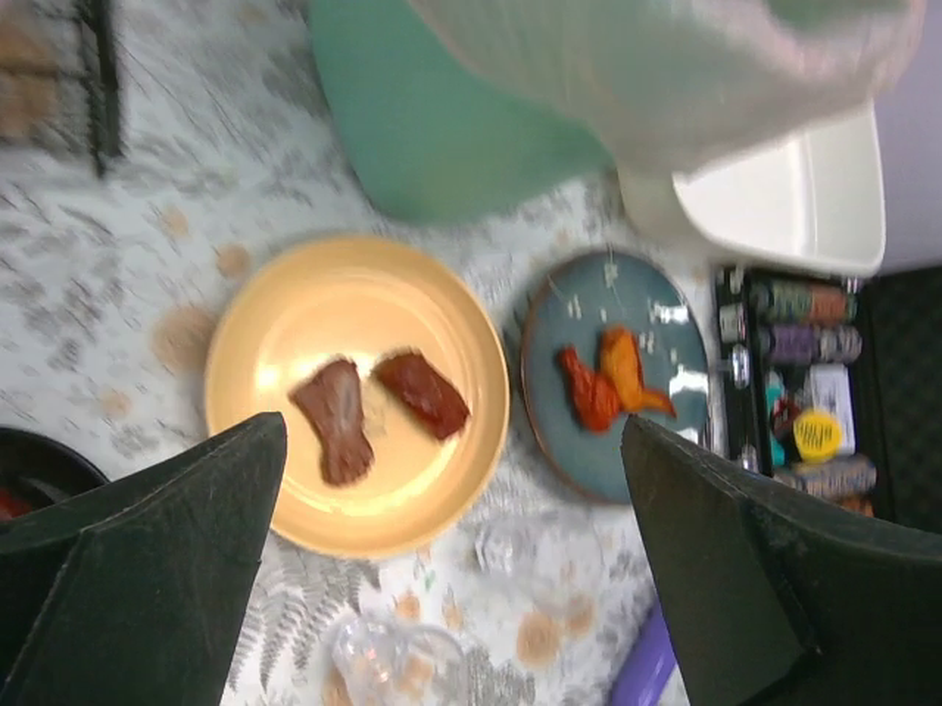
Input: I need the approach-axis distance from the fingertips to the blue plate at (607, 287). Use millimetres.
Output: 278 millimetres.
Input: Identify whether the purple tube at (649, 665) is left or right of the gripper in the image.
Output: Right.
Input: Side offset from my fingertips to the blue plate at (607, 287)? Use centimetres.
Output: Right 12.4 centimetres.
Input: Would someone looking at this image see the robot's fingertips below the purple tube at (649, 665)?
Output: No.
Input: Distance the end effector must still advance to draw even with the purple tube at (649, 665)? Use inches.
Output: 0.9 inches.
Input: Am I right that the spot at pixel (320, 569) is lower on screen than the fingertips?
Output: Yes.
